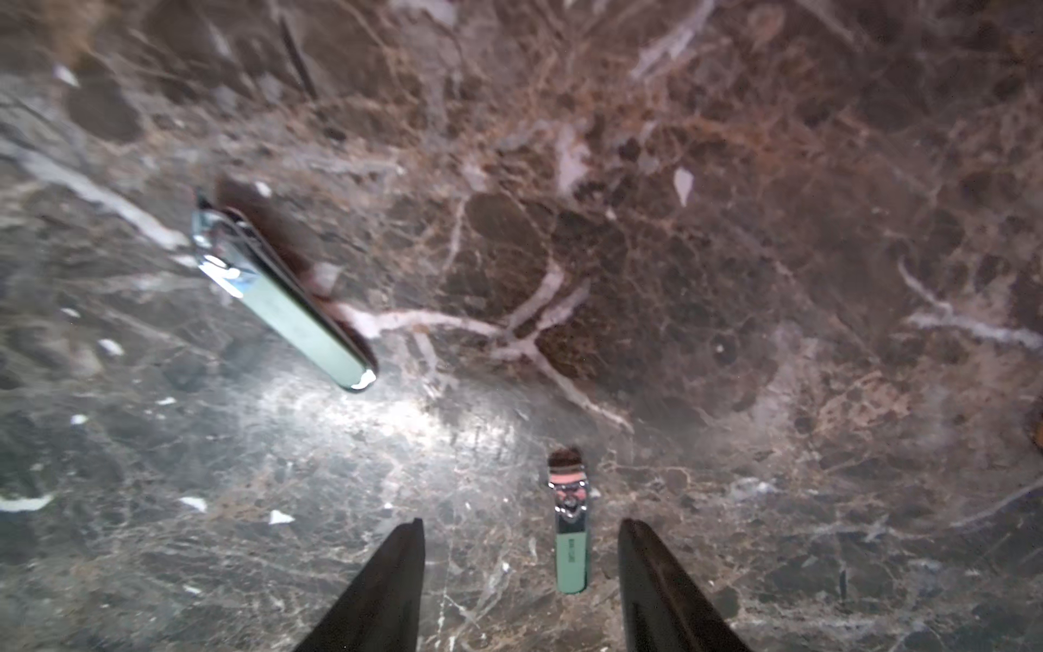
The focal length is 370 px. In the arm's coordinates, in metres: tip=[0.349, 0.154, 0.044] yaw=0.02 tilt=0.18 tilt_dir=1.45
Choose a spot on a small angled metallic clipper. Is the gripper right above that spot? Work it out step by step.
Small angled metallic clipper: pixel (237, 259)
Spot straight below the gripper: (516, 466)
Error right in the image ≈ -0.071 m
Error up in the image ≈ 0.065 m
Image right, in the arm's axes = (cos(yaw), sin(yaw)) = (cos(0.02), sin(0.02)) = (1.000, 0.020)
Image up, in the arm's axes = (-sin(yaw), cos(yaw)) = (-0.020, 1.000)
Move = error right * image right + error up * image up = -0.071 * (1.000, 0.020) + 0.065 * (-0.020, 1.000) = (-0.072, 0.064) m
Goal = tip + move = (0.349, 0.154) + (-0.072, 0.064) = (0.277, 0.218) m
Distance to move = sqrt((-0.072)^2 + 0.064^2) = 0.096 m
Lined up (within 0.02 m)? 0.096 >= 0.02, so no
